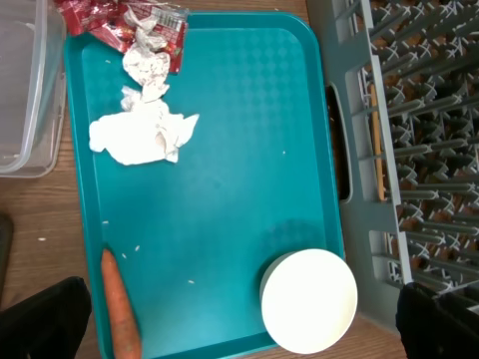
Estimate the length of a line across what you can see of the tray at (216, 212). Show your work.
Real span ≈ 30.0 cm
Edge pixels: (81, 200), (332, 170)
Apparent span = √((332 − 81)² + (200 − 170)²) = 253 px
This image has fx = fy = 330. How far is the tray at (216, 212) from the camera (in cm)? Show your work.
Depth = focal length × real span / apparent span = 330 × 30.0 / 253 = 39.1 cm
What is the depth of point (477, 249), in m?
0.47
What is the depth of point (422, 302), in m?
0.08
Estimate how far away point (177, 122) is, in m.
0.36
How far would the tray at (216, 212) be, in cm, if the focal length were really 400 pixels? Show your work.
Depth = focal length × real span / apparent span = 400 × 30.0 / 253 = 47.4 cm
